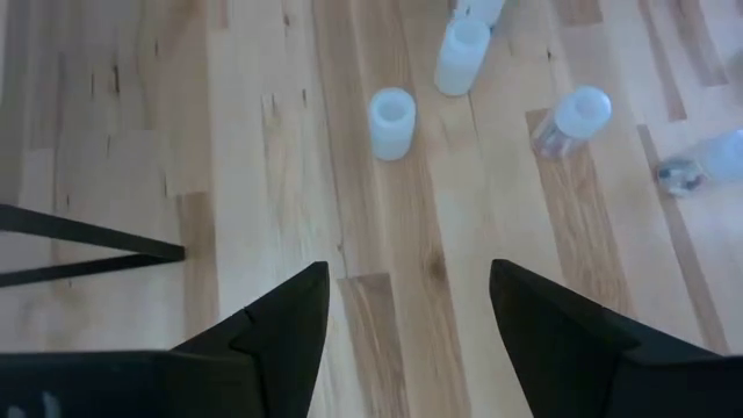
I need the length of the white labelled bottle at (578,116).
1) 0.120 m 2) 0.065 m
2) 0.065 m
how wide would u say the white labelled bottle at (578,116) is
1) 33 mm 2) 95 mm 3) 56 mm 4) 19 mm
1) 33 mm
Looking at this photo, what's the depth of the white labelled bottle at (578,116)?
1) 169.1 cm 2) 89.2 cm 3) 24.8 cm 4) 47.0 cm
3) 24.8 cm
